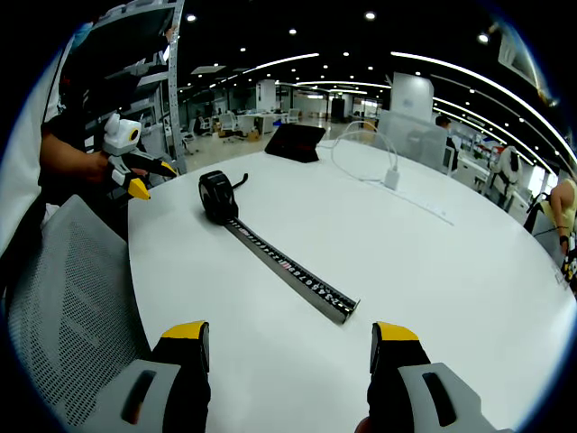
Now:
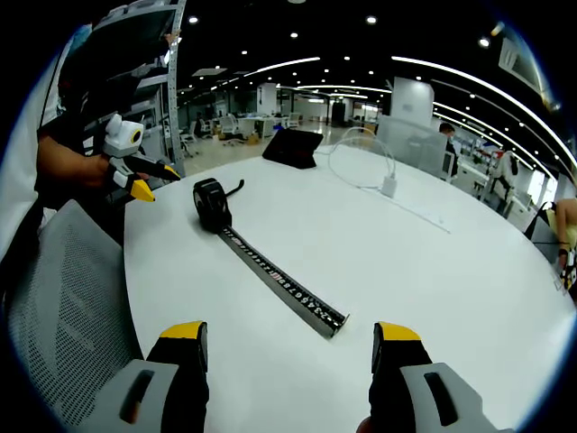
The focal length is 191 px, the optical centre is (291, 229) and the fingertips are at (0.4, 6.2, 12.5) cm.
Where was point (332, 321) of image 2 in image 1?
[343, 307]
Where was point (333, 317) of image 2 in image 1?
[344, 302]
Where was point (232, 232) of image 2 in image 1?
[238, 223]
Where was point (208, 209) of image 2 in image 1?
[214, 201]
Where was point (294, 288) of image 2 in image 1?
[304, 275]
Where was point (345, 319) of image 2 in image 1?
[356, 305]
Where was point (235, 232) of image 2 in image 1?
[242, 223]
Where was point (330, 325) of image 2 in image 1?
[341, 310]
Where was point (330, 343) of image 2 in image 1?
[341, 329]
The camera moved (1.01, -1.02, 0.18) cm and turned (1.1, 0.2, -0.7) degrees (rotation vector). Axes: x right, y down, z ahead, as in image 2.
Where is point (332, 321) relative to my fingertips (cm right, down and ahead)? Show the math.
In image 1: (343, 307)
Lens distortion: small
With the camera's turn undone = (343, 307) rotated by (-1.1, -0.2, 0.7) degrees = (342, 312)
Parallax in x = 342 - 332 = 10 px
Pixels from centre = 342 - 291 = 51 px
Depth = (focal length * move right - pixels from centre * move ahead) / parallax = (191 * 1.01 - 51 * 0.18) / 10 = (192.91 - 9.18) / 10 = 183.73 / 10 = 18.4 cm
Right of the camera ≈ 4.3 cm
Down from the camera ≈ 9.8 cm
Offset = (right, down, depth) - fingertips = (4.3, 9.8, 18.4) - (0.4, 6.2, 12.5) = (3.9, 3.6, 5.9) cm
Would the fingertips close on that exact spot? no
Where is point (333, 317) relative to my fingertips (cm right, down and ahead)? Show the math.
In image 1: (344, 302)
Lens distortion: small
With the camera's turn undone = (344, 302) rotated by (-1.1, -0.2, 0.7) degrees = (343, 307)
Parallax in x = 343 - 333 = 10 px
Pixels from centre = 343 - 291 = 52 px
Depth = (focal length * move right - pixels from centre * move ahead) / parallax = (191 * 1.01 - 52 * 0.18) / 10 = (192.91 - 9.36) / 10 = 183.55 / 10 = 18.4 cm
Right of the camera ≈ 4.4 cm
Down from the camera ≈ 9.3 cm
Offset = (right, down, depth) - fingertips = (4.4, 9.3, 18.4) - (0.4, 6.2, 12.5) = (4.0, 3.1, 5.9) cm
Would the fingertips close on that exact spot? no
